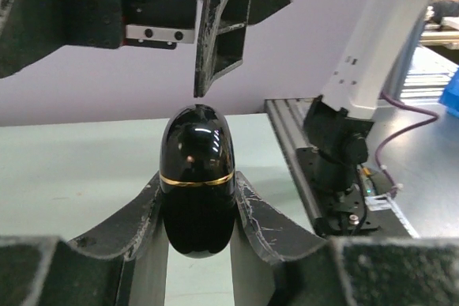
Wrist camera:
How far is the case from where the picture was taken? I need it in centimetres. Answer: About 9.7 centimetres.
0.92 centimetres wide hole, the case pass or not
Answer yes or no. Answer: no
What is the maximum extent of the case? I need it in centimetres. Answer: I'd say 4.8 centimetres.
